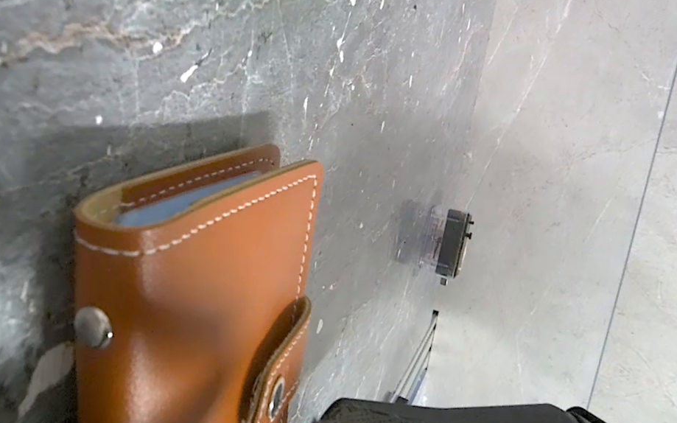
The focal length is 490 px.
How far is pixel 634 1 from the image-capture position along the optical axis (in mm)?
646

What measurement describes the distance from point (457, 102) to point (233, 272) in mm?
427

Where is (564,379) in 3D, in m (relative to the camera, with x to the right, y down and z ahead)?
(0.255, 0.186, 0.716)

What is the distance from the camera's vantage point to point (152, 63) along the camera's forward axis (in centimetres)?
8.7

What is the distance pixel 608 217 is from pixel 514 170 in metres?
0.104

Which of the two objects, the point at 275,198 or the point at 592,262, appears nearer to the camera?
the point at 275,198

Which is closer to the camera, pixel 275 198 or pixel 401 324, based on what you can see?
pixel 275 198

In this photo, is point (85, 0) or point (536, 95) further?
point (536, 95)

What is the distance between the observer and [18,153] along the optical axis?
6.3 centimetres

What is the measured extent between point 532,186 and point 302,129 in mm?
579

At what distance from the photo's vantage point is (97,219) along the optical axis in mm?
71

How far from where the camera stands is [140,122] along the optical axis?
8.8 cm

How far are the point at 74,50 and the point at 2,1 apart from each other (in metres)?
0.014

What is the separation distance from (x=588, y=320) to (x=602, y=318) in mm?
14

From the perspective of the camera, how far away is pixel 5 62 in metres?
0.058

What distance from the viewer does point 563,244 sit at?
2.280 ft

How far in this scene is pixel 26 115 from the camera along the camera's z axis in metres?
0.063

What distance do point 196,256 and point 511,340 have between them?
698mm

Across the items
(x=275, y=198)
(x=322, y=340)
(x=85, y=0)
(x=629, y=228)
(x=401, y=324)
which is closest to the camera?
(x=85, y=0)

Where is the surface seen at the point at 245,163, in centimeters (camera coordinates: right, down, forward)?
(-2.3, -1.1, 11.7)

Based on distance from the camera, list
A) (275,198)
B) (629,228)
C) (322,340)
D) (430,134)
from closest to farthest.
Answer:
(275,198) < (322,340) < (430,134) < (629,228)

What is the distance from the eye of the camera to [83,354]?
2.95 inches

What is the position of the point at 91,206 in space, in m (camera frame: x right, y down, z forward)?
(-0.039, -0.001, 0.073)
